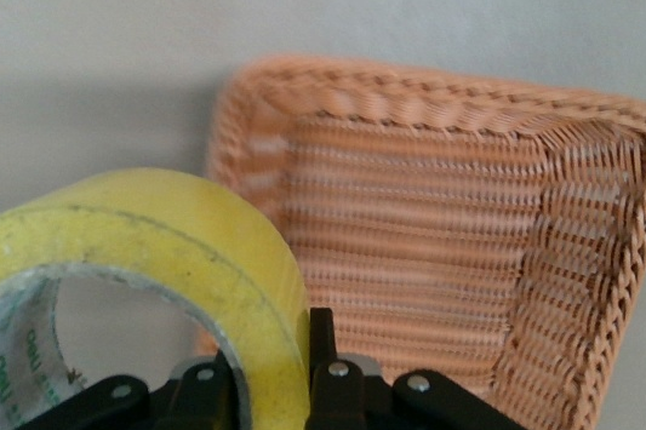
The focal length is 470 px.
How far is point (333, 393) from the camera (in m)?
0.108
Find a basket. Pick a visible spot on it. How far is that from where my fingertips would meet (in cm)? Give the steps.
Where the fingertips would meet: at (282, 334), depth ≈ 16.4 cm
Basket: at (473, 222), depth ≈ 31.1 cm
Forward = object depth - fingertip depth = 31.1 - 16.4 = 14.7 cm
Right of the fingertips ≈ 11.7 cm
Down from the fingertips ≈ -2.1 cm
Straight-line distance = √(forward² + right² + down²) = √(14.7² + 11.7² + (-2.1)²) = 18.9 cm
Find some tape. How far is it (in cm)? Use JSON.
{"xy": [166, 231], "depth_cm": 10.5}
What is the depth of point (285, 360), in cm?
11.5
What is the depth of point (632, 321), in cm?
33.5
